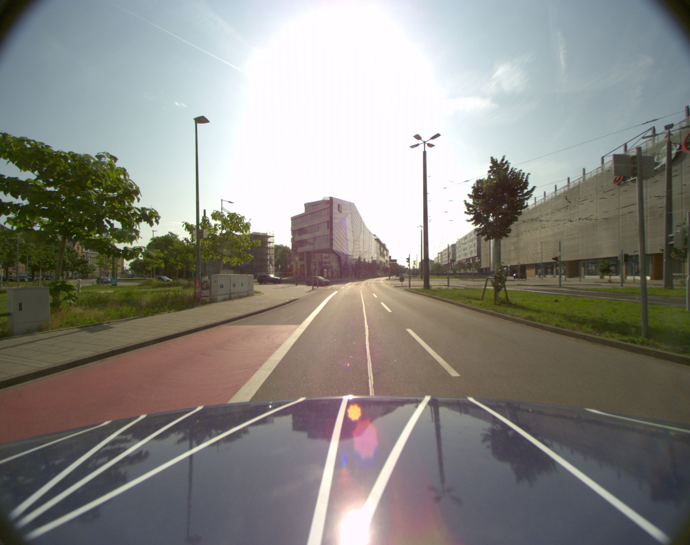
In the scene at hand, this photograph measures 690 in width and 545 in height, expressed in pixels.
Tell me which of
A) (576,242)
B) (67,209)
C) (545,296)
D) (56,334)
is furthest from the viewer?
(576,242)

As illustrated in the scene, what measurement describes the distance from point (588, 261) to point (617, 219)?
36.6 ft

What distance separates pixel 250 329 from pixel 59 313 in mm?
6581

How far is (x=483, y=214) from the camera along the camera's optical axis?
1063 centimetres

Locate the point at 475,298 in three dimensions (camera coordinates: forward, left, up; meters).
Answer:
(13.15, -7.04, -1.28)

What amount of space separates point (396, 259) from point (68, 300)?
59.9m

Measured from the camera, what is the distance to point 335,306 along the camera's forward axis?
12.5 meters

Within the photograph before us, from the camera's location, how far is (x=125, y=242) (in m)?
8.30

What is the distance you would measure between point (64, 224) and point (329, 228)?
61.2 metres

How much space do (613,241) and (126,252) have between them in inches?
2797

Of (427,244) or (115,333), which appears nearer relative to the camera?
(115,333)

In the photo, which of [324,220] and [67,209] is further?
[324,220]

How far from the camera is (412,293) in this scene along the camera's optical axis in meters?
18.6

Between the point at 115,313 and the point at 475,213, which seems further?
the point at 475,213

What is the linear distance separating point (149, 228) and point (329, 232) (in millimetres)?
57090

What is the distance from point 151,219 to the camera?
8.96m

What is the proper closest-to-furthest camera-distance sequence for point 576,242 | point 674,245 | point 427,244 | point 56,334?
point 56,334 < point 674,245 < point 427,244 < point 576,242

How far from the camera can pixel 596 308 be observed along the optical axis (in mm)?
9798

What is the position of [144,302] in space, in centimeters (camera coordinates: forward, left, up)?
(1098, 913, -123)

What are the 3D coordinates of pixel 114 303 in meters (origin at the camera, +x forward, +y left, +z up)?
(10.00, 9.59, -1.17)

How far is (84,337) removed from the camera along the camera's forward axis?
20.5ft

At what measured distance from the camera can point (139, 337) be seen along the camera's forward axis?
6335 millimetres

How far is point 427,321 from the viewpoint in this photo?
7.94 metres
